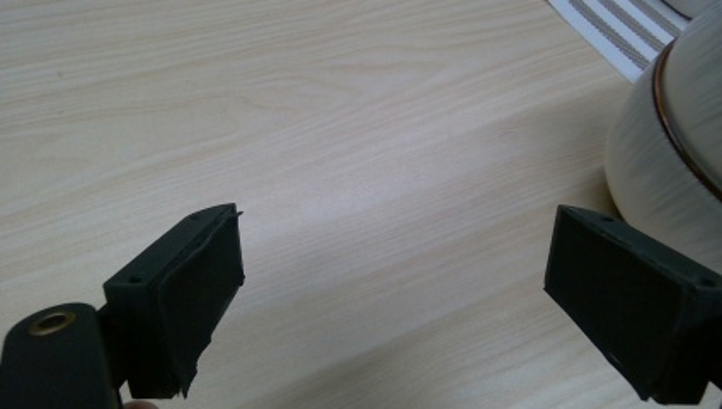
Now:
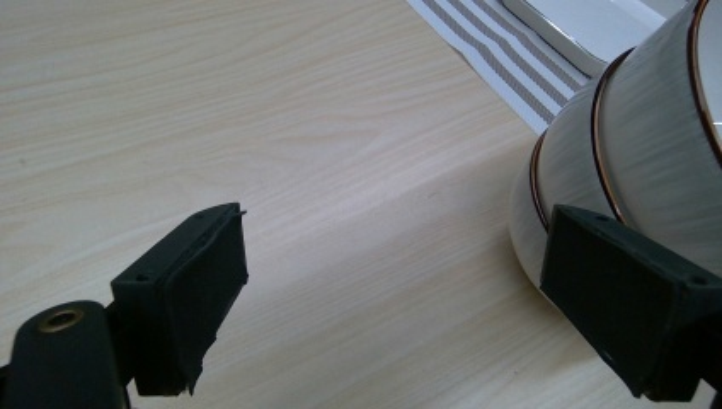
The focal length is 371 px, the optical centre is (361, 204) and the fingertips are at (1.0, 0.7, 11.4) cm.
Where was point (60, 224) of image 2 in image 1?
[97, 138]
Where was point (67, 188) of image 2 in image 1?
[105, 103]
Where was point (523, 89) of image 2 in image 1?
[608, 29]
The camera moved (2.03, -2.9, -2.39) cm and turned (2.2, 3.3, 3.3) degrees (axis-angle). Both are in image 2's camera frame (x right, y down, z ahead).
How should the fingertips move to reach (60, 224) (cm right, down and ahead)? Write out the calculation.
Same point in image 1: (97, 138)
Lens distortion: small
With the camera's turn undone = (97, 138) rotated by (-2.2, -3.3, -3.3) degrees = (62, 166)
Shift in y = 166 - 224 = -58 px
Pixels from centre = 166 - 204 = -38 px
Depth = (focal length × move down - pixels from centre × move ahead) / shift = (371 × (-2.9) - (-38) × (-2.39)) / (-58) = (-1075.9 - 90.82) / (-58) = -1166.72 / (-58) = 20.1 cm
Right of the camera ≈ -16.5 cm
Down from the camera ≈ 1.1 cm
From the fingertips = (right, down, depth) - fingertips = (-16.5, 1.1, 20.1) - (1.0, 0.7, 11.4) = (-17.5, 0.4, 8.7) cm
Between the fingers? no
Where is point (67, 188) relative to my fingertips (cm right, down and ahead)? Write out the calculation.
Same point in image 1: (105, 103)
Lens distortion: small
With the camera's turn undone = (105, 103) rotated by (-2.2, -3.3, -3.3) degrees = (69, 130)
Shift in y = 130 - 188 = -58 px
Pixels from centre = 130 - 204 = -74 px
Depth = (focal length × move down - pixels from centre × move ahead) / shift = (371 × (-2.9) - (-74) × (-2.39)) / (-58) = (-1075.9 - 176.86) / (-58) = -1252.76 / (-58) = 21.6 cm
Right of the camera ≈ -17.3 cm
Down from the camera ≈ -1.0 cm
From the fingertips = (right, down, depth) - fingertips = (-17.3, -1.0, 21.6) - (1.0, 0.7, 11.4) = (-18.3, -1.7, 10.2) cm
Between the fingers? no
